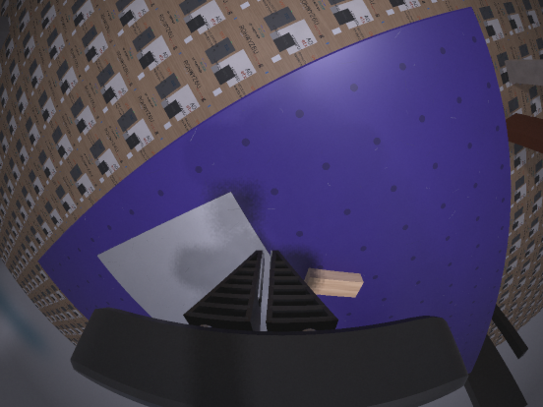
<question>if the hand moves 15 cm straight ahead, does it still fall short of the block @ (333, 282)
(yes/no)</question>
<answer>no</answer>
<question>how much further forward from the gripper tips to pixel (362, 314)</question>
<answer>0.096 m</answer>
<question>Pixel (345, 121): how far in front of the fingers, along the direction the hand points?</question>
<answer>0.135 m</answer>
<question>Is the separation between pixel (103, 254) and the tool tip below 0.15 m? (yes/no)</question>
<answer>no</answer>
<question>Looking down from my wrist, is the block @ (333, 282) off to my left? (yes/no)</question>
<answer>no</answer>
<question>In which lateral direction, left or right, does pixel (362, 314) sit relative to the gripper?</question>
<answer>right</answer>
